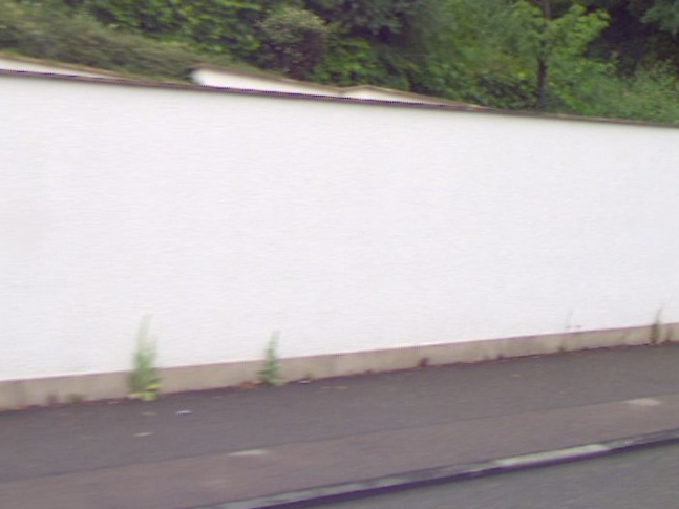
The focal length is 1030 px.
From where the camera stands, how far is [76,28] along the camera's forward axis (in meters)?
9.34

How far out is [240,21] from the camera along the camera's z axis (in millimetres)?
13091

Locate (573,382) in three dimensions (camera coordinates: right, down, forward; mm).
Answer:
(1818, 969, 8730)

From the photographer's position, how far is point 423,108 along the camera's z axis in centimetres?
967

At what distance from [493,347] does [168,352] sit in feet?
11.8

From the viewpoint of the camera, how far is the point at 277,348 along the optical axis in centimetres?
868

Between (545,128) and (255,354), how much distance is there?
4.09m

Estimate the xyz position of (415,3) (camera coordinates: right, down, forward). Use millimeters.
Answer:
(953, -3140, 13602)

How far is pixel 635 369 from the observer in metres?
9.52

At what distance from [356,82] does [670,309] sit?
4.35 m

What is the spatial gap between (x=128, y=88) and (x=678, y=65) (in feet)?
33.1

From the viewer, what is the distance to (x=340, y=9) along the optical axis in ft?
44.1

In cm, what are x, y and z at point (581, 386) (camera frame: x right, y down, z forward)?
(185, 99, 862)

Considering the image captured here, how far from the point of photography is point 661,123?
12026 millimetres

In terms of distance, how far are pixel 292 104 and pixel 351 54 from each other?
4.86 m

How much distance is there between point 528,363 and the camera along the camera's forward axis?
951cm

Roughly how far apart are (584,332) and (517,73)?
5.58 m

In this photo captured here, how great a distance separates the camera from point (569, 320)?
439 inches
